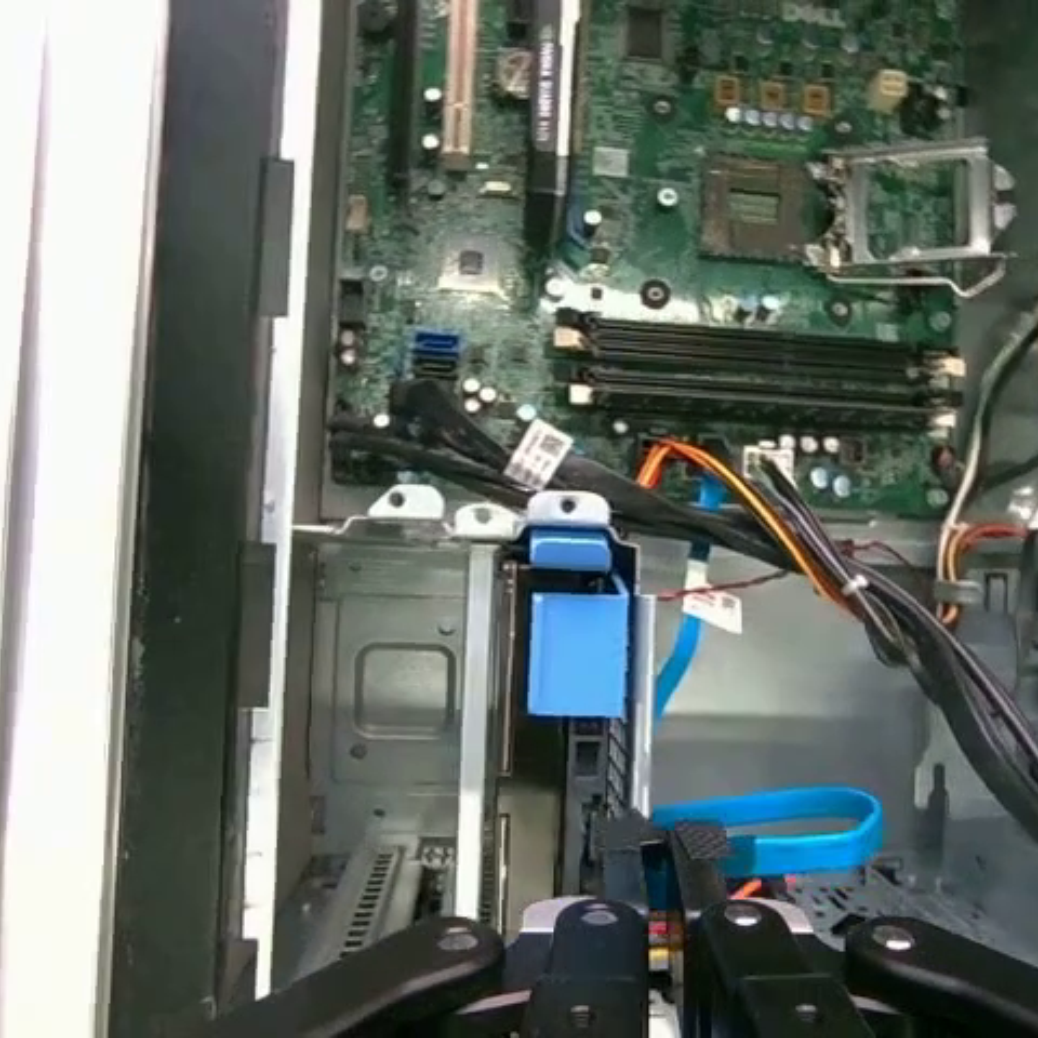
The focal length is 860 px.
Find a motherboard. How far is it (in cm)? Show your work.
Location: (641, 221)
Edges: (342, 216), (993, 263)
Apparent size = √((993 - 342)² + (263 - 216)²) = 653 px
True size ≈ 24.9 cm
Depth = focal length · true size / apparent size = 860 · 24.9 / 653 = 32.8 cm
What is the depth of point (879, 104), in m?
0.343
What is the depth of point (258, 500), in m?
0.166
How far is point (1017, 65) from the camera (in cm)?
32.7
